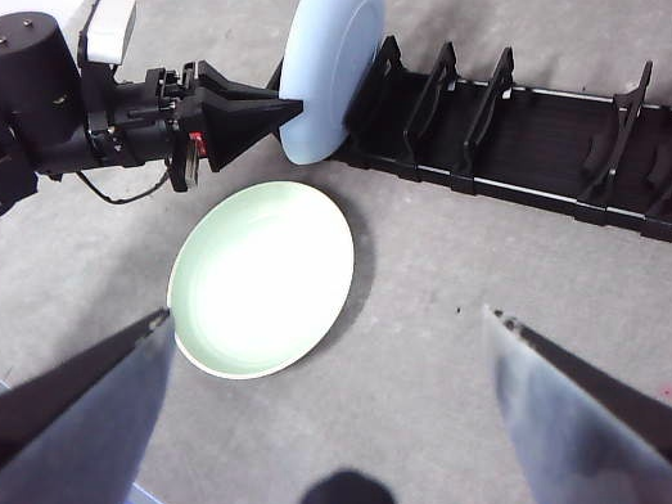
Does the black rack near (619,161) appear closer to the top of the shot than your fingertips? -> Yes.
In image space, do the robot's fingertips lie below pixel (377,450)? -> No.
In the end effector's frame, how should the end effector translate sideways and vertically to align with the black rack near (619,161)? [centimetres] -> 21 centimetres to the right, then 5 centimetres down.
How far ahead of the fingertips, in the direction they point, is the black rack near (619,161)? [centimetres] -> Roughly 31 centimetres.
